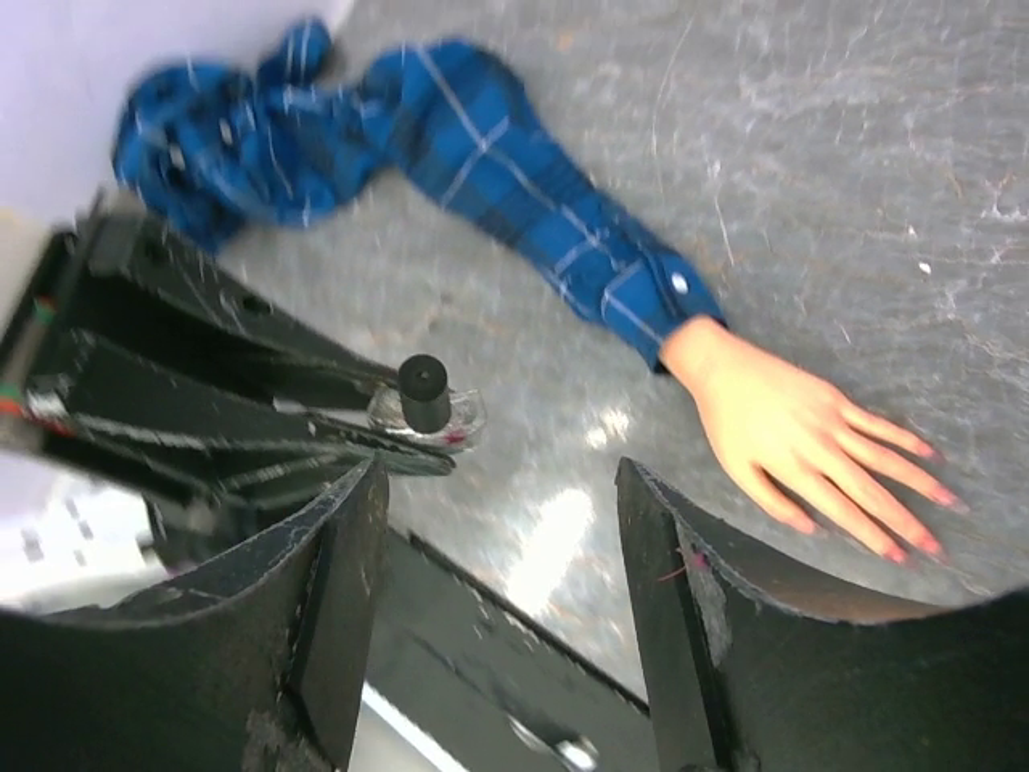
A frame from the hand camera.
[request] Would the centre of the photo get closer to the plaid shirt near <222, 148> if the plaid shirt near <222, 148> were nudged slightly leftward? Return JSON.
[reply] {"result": "no"}
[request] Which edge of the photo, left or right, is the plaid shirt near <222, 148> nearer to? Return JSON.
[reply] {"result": "left"}
